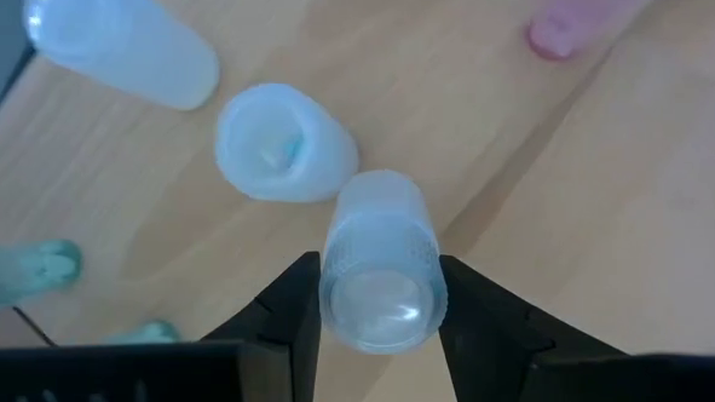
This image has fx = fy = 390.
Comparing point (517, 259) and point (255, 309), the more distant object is point (517, 259).
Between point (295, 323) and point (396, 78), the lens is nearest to point (295, 323).
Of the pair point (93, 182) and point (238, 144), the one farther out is point (93, 182).
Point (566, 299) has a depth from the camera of 19.3 centimeters.
